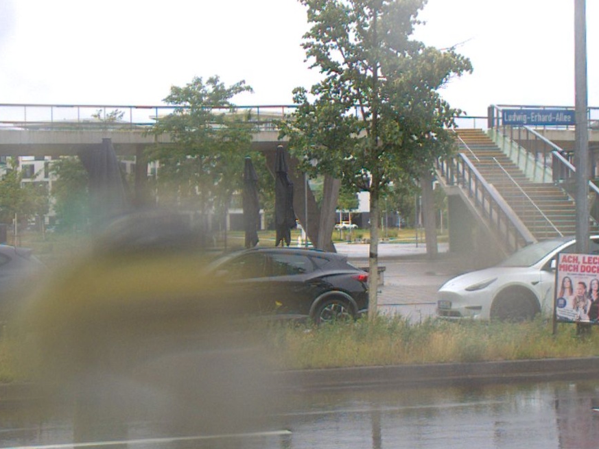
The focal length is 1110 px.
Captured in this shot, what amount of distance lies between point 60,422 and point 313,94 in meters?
6.47

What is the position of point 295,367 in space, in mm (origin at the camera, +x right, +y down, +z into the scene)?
(-53, 1579, 12847)

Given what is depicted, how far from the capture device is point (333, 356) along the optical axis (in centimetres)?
1314

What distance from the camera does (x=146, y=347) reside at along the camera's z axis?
1340 centimetres

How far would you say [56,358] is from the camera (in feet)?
42.7

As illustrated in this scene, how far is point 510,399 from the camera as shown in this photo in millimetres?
13878

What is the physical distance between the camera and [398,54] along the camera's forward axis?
54.2ft

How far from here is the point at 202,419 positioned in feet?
41.1

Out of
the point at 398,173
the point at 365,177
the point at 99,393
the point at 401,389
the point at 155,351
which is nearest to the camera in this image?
the point at 99,393

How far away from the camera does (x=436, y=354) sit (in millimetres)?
13533

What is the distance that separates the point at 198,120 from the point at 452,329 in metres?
31.4

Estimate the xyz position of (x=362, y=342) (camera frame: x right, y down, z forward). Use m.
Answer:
(0.84, 1.51, 14.90)

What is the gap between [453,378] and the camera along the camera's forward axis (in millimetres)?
13164

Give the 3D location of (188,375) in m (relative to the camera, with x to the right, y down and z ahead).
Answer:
(-1.24, 1.61, 12.26)

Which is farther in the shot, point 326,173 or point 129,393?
point 326,173

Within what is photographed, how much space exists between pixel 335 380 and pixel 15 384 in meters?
3.59

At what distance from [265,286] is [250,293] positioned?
0.28 meters

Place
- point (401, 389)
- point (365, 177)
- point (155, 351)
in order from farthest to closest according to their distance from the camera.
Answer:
point (365, 177), point (155, 351), point (401, 389)

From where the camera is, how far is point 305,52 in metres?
16.7

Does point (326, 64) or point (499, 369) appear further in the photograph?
point (326, 64)

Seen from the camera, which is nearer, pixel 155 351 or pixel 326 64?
pixel 155 351

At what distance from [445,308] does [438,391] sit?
3.19m

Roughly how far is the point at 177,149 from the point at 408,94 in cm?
3352
